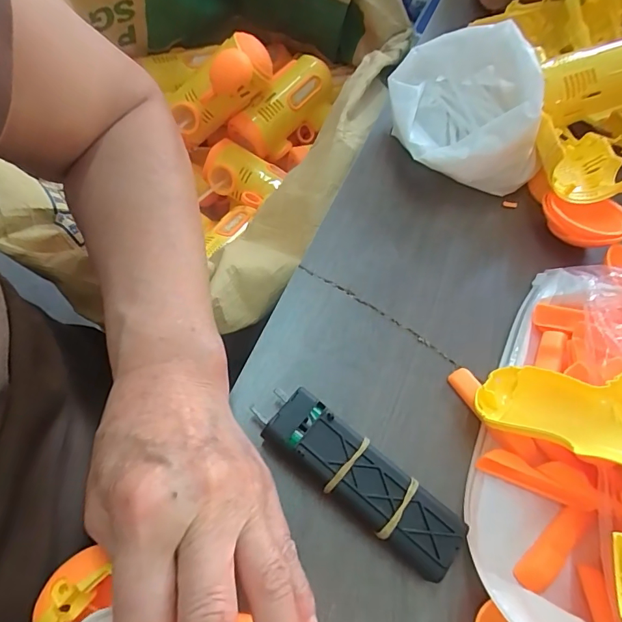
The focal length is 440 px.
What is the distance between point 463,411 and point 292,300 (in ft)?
0.413

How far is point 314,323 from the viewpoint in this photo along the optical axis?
28.3cm

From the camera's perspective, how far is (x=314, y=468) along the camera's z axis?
0.221 m

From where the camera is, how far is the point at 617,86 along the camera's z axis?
36.3 centimetres

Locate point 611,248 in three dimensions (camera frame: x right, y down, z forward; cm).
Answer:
(21.2, -4.4, 31.2)

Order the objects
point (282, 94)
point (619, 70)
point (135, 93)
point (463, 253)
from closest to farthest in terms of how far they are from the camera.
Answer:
point (135, 93), point (463, 253), point (619, 70), point (282, 94)

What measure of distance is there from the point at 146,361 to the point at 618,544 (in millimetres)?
213

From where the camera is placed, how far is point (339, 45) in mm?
565

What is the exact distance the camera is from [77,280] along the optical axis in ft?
1.025

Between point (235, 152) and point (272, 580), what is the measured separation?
18.20 inches

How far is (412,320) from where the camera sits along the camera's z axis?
28.8cm

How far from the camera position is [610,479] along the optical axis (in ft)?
0.753

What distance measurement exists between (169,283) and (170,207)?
47 mm

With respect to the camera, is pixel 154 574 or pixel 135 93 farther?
pixel 135 93

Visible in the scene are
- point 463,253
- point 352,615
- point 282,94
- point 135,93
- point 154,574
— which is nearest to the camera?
point 154,574

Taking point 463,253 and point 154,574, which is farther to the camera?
point 463,253

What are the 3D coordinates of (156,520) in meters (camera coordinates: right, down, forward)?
(-0.052, 0.070, 0.147)

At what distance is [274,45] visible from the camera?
620mm

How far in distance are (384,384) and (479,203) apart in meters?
0.176

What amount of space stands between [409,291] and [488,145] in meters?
0.124

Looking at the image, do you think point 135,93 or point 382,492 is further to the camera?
point 135,93

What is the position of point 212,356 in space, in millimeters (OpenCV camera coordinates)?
(-49, 23, 219)

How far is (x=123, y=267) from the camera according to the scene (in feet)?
0.747
